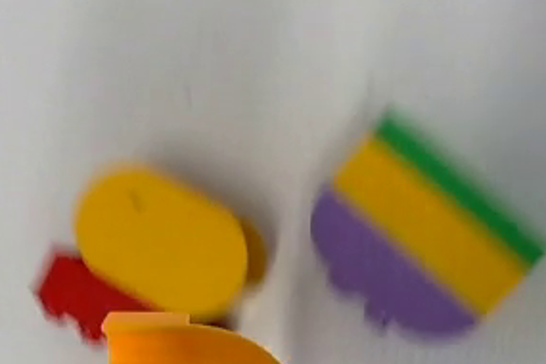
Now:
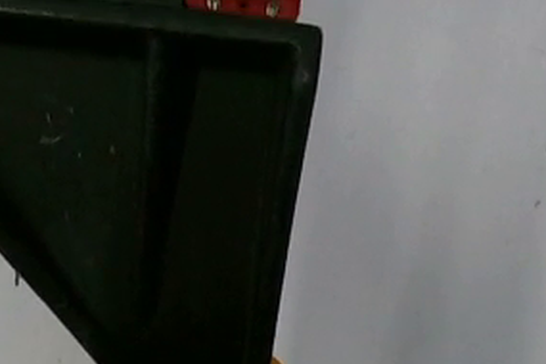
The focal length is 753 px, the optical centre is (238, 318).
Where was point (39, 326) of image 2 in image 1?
[145, 27]
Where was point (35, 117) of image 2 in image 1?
moved
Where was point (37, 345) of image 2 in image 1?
[144, 52]
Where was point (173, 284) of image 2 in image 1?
moved
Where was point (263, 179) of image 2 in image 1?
moved
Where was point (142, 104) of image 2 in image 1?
moved
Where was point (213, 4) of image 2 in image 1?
moved
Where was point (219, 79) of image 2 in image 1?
moved
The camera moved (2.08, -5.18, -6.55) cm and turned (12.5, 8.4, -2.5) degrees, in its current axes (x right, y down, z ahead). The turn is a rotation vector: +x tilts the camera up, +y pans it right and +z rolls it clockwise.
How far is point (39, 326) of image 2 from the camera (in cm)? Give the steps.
Same point in image 1: (145, 27)
Lens distortion: small
With the camera's turn undone = (145, 27) rotated by (-12.5, -8.4, 2.5) degrees = (48, 193)
Shift in y = 193 - 326 = -133 px
Pixels from centre = 193 - 318 = -125 px
Depth = (focal length × move down - pixels from centre × move ahead) / shift = (753 × (-5.18) - (-125) × (-6.55)) / (-133) = (-3900.54 - 818.75) / (-133) = -4719.29 / (-133) = 35.5 cm
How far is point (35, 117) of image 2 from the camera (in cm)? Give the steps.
Same point in image 1: it moved, so can't triangulate
Estimated depth ≈ 12.1 cm
